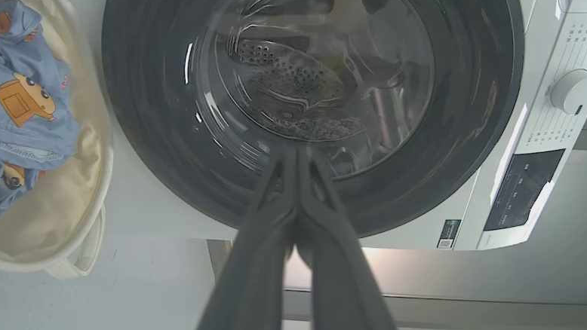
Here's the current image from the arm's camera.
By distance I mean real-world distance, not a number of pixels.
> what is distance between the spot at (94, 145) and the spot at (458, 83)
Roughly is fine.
They're about 47 cm apart.
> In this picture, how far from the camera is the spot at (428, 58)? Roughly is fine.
Looks like 44 cm.
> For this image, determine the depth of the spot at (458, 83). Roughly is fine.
Roughly 43 cm.
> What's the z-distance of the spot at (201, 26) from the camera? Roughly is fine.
Its depth is about 44 cm.
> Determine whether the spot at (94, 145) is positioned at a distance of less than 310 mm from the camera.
No
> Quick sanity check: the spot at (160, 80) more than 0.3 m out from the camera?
Yes
